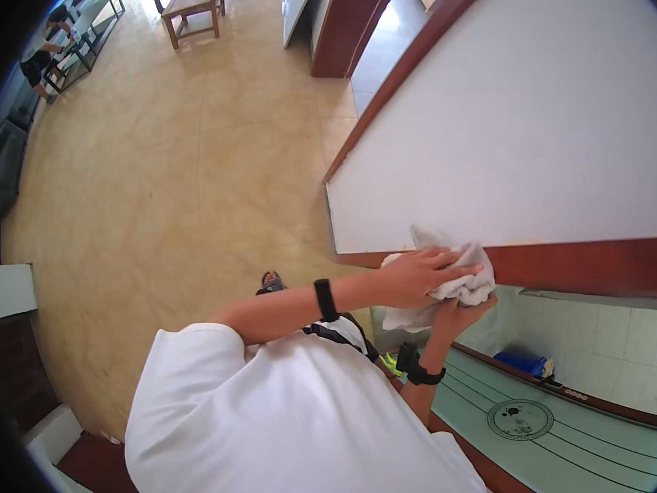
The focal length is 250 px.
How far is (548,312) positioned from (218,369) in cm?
238.4

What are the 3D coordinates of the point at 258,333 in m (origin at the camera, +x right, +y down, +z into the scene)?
(-0.107, 0.129, 0.355)

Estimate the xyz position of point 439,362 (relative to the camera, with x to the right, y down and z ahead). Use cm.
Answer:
(18.9, 20.4, 37.6)

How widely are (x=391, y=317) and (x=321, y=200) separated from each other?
1.04 meters

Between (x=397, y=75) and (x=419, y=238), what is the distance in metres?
0.39

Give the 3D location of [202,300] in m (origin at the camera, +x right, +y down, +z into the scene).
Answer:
(-0.758, 0.315, 1.344)

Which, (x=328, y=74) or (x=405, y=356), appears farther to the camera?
(x=328, y=74)

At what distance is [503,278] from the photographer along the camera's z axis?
0.30 m

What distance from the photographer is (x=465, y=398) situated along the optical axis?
777 mm

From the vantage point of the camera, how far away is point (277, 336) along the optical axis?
14.42 inches

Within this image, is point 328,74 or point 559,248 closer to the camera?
point 559,248

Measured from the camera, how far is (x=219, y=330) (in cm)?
30.8

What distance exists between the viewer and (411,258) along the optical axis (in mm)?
381

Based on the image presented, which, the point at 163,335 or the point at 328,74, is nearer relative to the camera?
the point at 163,335

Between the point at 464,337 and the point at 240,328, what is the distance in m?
1.69

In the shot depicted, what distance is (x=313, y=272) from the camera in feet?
4.50

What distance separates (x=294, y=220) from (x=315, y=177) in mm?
286

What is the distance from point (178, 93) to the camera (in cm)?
124.1

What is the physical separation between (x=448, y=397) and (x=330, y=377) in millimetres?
849

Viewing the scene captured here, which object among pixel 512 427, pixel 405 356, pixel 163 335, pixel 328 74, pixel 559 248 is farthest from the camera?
pixel 328 74

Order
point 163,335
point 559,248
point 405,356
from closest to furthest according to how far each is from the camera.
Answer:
1. point 559,248
2. point 163,335
3. point 405,356

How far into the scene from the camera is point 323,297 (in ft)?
1.18

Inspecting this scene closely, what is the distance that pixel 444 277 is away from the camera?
34.4cm
